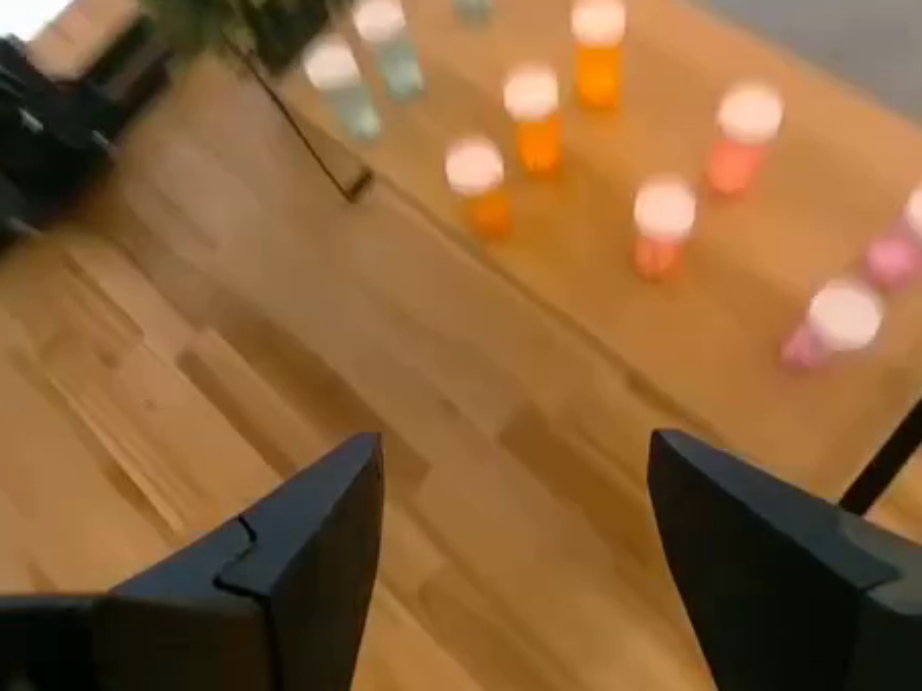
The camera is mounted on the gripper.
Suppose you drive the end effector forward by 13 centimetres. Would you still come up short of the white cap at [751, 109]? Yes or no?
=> yes
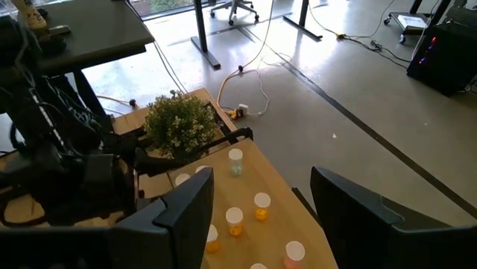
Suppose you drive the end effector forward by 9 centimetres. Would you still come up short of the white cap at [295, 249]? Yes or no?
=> yes
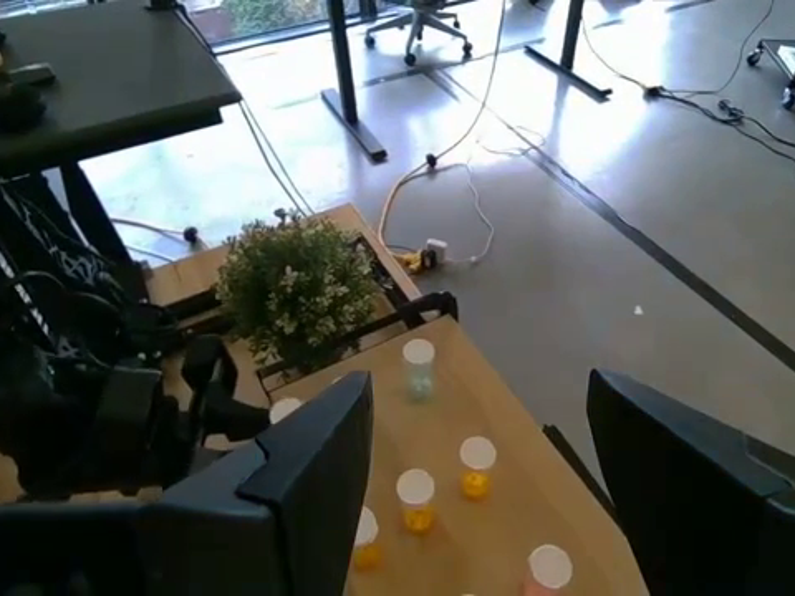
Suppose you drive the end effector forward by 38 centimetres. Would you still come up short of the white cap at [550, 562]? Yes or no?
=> no
